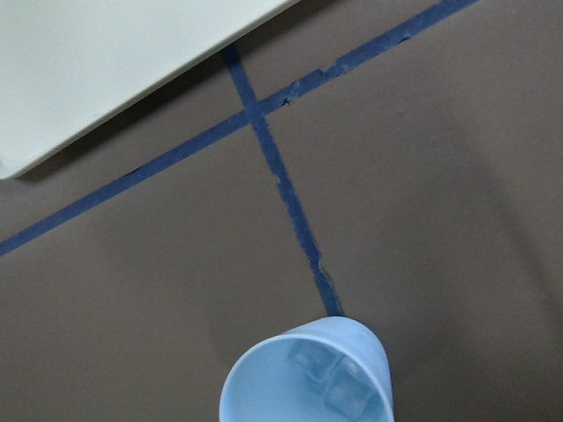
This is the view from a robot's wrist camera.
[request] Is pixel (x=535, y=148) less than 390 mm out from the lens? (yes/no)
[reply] Yes
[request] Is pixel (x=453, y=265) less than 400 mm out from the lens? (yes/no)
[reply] Yes
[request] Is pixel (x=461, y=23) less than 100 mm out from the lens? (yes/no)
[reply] No
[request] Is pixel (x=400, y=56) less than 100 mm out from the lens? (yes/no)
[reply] No
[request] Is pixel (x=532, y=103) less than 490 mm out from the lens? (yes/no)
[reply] Yes
